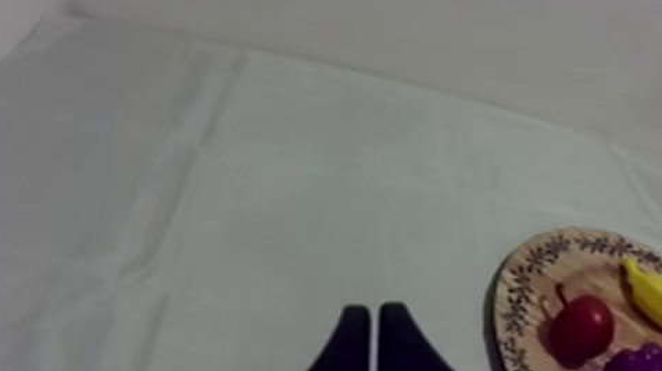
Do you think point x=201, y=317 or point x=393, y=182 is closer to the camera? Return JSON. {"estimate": "point x=201, y=317"}
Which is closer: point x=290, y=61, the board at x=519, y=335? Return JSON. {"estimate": "board at x=519, y=335"}
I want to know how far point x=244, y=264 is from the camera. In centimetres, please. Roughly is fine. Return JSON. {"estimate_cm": 38}
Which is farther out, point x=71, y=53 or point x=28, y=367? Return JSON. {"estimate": "point x=71, y=53"}
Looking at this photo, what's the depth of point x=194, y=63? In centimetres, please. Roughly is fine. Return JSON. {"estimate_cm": 61}
